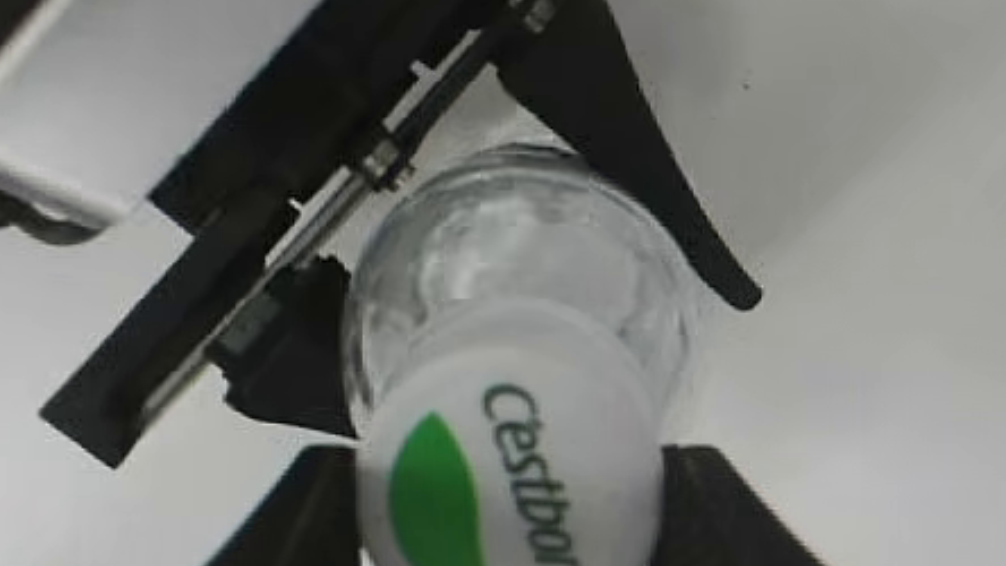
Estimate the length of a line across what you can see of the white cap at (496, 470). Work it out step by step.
Actual size ≈ 2.9 cm
Endpoints: (359, 470), (662, 470)
Size in the image = 662 - 359 = 303 px
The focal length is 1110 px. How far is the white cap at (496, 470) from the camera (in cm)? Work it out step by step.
Distance from the camera = focal length · actual size / size in the image = 1110 · 2.9 / 303 = 10.6 cm
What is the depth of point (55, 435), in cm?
30.3
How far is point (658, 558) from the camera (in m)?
0.112
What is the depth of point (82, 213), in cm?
12.2
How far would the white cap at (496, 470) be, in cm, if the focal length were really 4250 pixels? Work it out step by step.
Distance from the camera = focal length · actual size / size in the image = 4250 · 2.9 / 303 = 40.7 cm
